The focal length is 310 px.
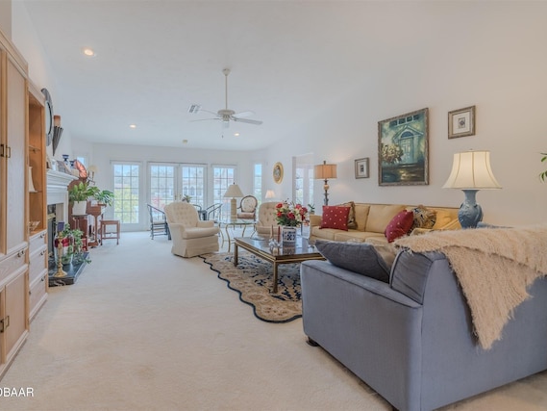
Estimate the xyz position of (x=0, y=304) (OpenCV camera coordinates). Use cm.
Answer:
(-156, 56, 169)

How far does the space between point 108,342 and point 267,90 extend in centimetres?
422

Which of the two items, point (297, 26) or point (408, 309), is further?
point (297, 26)

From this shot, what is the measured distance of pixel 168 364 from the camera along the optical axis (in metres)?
1.88

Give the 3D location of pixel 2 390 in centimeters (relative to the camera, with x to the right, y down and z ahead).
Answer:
(-146, 100, 160)

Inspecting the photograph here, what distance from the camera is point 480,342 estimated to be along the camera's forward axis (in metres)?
1.45

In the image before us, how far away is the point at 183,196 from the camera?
9053 mm

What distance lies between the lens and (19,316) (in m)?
2.01

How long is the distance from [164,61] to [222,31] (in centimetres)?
105

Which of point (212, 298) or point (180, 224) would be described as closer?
point (212, 298)

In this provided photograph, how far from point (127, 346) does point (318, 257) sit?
6.80 ft

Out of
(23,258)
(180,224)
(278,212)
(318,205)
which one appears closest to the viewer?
(23,258)

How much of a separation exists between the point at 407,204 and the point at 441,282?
133 inches

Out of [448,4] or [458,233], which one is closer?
[458,233]

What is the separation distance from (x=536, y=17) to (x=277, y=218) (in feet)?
11.0

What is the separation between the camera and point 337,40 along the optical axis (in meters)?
3.65

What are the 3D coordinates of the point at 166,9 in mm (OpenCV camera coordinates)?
(-1038, -1904, 2933)

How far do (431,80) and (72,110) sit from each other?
19.9ft

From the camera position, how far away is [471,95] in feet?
12.0

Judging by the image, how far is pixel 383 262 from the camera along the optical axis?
164 cm

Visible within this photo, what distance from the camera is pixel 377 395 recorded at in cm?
164

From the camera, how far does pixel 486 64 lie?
11.5 ft

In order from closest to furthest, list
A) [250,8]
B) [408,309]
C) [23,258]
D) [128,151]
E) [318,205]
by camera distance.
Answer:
[408,309], [23,258], [250,8], [318,205], [128,151]
